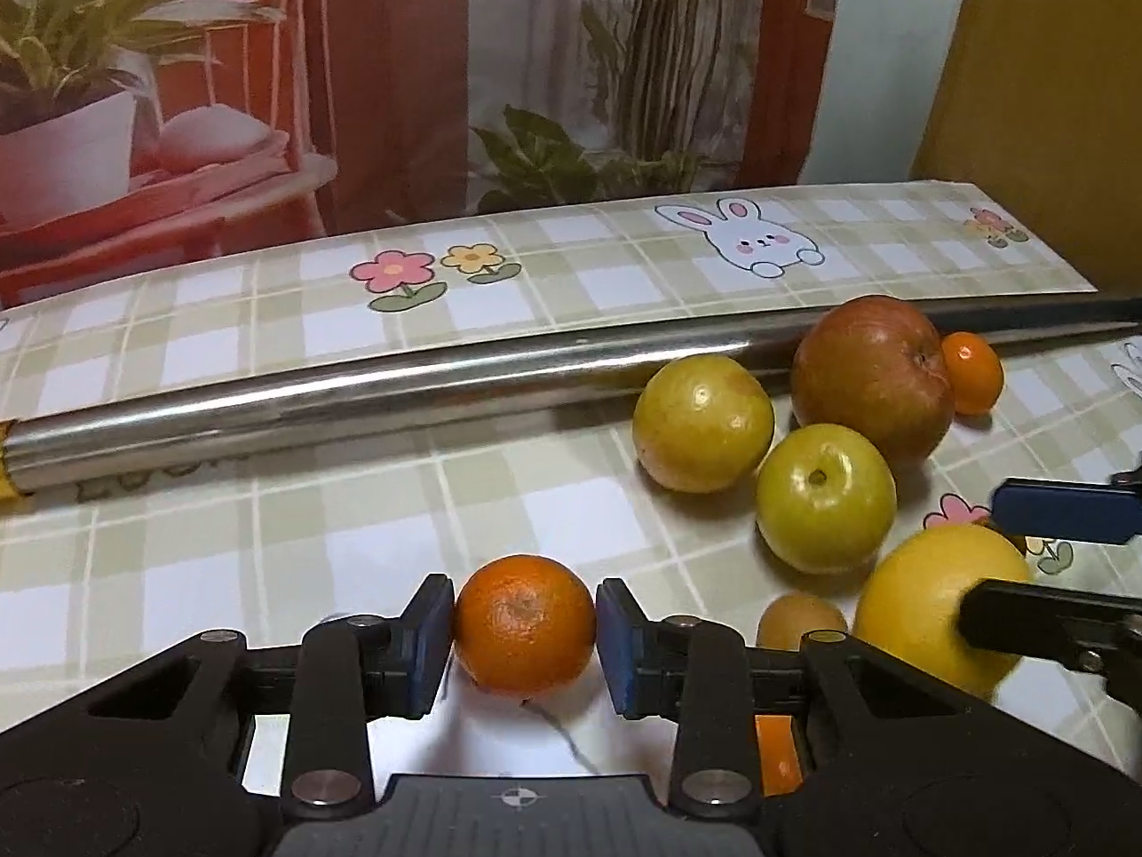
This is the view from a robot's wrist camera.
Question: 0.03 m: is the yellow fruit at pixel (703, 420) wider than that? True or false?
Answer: True.

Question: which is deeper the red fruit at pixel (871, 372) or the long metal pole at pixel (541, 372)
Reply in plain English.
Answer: Comparing the long metal pole at pixel (541, 372) and the red fruit at pixel (871, 372), the more distant object is the long metal pole.

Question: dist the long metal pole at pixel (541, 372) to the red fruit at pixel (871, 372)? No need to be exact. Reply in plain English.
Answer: The Euclidean distance from the long metal pole at pixel (541, 372) to the red fruit at pixel (871, 372) measures 0.11 m.

